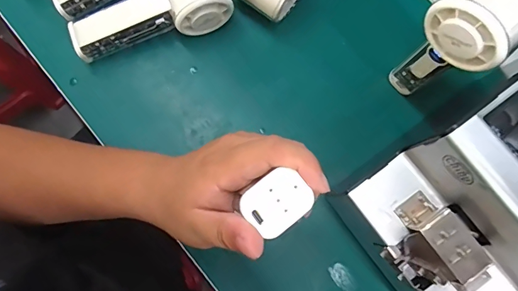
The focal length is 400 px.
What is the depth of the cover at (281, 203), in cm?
22.2
